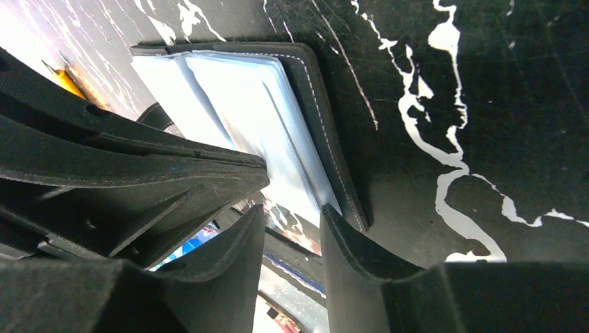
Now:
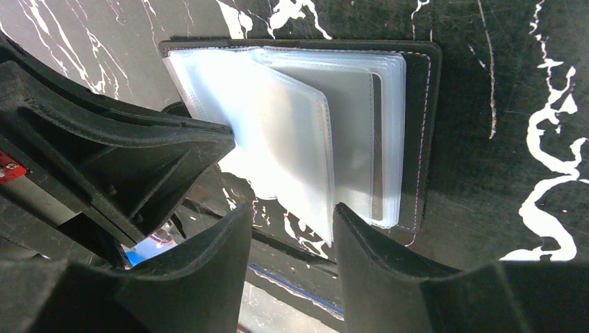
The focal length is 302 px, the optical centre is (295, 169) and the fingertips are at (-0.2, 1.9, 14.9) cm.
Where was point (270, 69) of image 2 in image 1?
[197, 78]
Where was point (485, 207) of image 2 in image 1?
[405, 204]
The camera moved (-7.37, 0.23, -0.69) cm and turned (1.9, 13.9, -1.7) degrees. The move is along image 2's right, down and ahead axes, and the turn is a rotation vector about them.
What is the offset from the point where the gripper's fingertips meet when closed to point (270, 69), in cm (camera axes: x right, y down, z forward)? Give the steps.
Match in image 1: (197, 78)
Lens distortion: small
Corrected for the turn = (197, 78) rotated by (-1.9, -13.9, 1.7) degrees = (112, 75)
Disparity in x = 112 - 270 = -158 px
Pixels from centre = 112 - 295 = -183 px
Depth = (focal length × move right - pixels from centre × move ahead) / disparity = (302 × (-7.37) - (-183) × (-0.69)) / (-158) = (-2225.74 - 126.27) / (-158) = -2352.01 / (-158) = 14.9 cm
Right of the camera = (x - centre x) × depth / focal length = (270 - 295) × 14.9 / 302 = -1.2 cm
Down from the camera = (y - centre y) × depth / focal length = (69 - 169) × 14.9 / 302 = -4.9 cm
Offset = (right, down, depth) - fingertips = (-1.2, -4.9, 14.9) - (-0.2, 1.9, 14.9) = (-1.0, -6.8, 0.0) cm
Would closing now pinch that exact spot? no
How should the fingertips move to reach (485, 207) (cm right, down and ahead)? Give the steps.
Match in image 1: (405, 204)
Lens distortion: small
Corrected for the turn = (405, 204) rotated by (-1.9, -13.9, 1.7) degrees = (326, 214)
Disparity in x = 326 - 485 = -159 px
Pixels from centre = 326 - 295 = 31 px
Depth = (focal length × move right - pixels from centre × move ahead) / disparity = (302 × (-7.37) - 31 × (-0.69)) / (-159) = (-2225.74 - (-21.39)) / (-159) = -2204.35 / (-159) = 13.9 cm
Right of the camera ≈ 8.9 cm
Down from the camera ≈ 1.7 cm
Offset = (right, down, depth) - fingertips = (8.9, 1.7, 13.9) - (-0.2, 1.9, 14.9) = (9.1, -0.2, -1.0) cm
Would closing now pinch that exact spot? no
